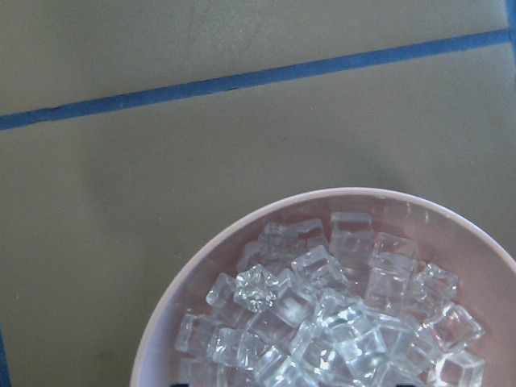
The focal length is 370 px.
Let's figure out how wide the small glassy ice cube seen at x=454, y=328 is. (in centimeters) 2.4 cm
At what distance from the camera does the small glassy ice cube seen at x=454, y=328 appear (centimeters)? 21.6 cm
